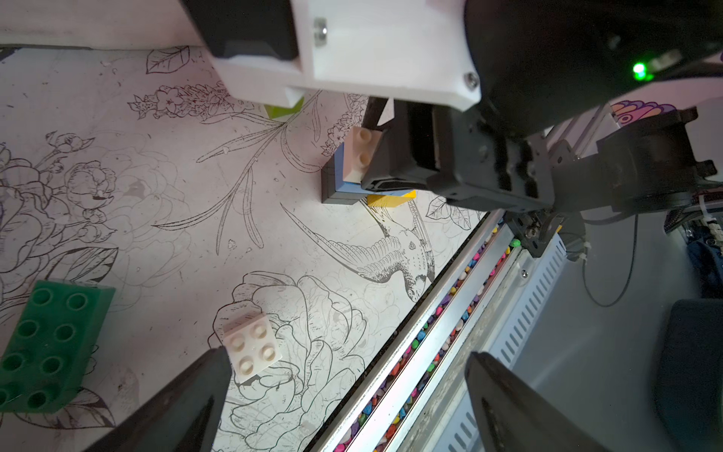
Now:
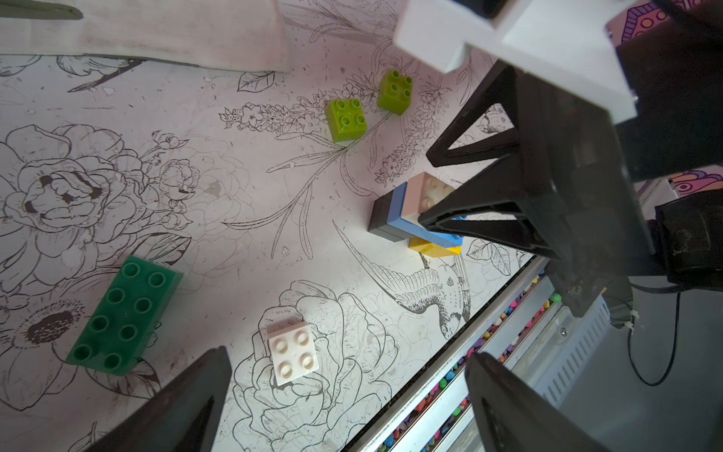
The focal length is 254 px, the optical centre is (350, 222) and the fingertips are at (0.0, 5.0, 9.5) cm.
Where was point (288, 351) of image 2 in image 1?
[245, 347]
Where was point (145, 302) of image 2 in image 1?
[67, 329]
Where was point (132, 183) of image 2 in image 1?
[31, 197]
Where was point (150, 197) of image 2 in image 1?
[58, 210]
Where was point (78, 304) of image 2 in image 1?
out of view
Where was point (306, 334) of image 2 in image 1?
[263, 326]
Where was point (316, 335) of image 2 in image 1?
[279, 323]
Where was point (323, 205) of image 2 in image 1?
[268, 189]
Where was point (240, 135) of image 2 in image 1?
[159, 125]
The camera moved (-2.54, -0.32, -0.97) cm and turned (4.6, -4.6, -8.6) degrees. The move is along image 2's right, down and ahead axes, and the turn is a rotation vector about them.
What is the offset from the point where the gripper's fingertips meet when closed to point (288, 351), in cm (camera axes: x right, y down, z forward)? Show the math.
In image 1: (245, 347)
Lens distortion: small
Corrected for the turn = (245, 347) rotated by (-4.6, 4.6, 8.6) degrees = (245, 353)
Shift in x = 245 − 288 = -43 px
Pixels from centre = 245 − 350 = -105 px
Depth = (focal length × move right − pixels from centre × move ahead) / shift = (254 × (-2.54) − (-105) × (-0.97)) / (-43) = (-645.16 − 101.85) / (-43) = -747.01 / (-43) = 17.4 cm
Right of the camera ≈ -4.2 cm
Down from the camera ≈ 8.3 cm
Offset = (right, down, depth) − fingertips = (-4.2, 8.3, 17.4) − (0.0, 5.0, 9.5) = (-4.2, 3.3, 7.9) cm
Would the fingertips close on that exact spot? no
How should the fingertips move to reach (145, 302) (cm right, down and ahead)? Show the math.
In image 1: (67, 329)
Lens distortion: small
Corrected for the turn = (67, 329) rotated by (-4.6, 4.6, 8.6) degrees = (89, 303)
Shift in x = 89 − 145 = -56 px
Pixels from centre = 89 − 350 = -261 px
Depth = (focal length × move right − pixels from centre × move ahead) / shift = (254 × (-2.54) − (-261) × (-0.97)) / (-56) = (-645.16 − 253.17) / (-56) = -898.33 / (-56) = 16.0 cm
Right of the camera ≈ -12.9 cm
Down from the camera ≈ 4.8 cm
Offset = (right, down, depth) − fingertips = (-12.9, 4.8, 16.0) − (0.0, 5.0, 9.5) = (-12.9, -0.2, 6.5) cm
Would the fingertips close on that exact spot? no
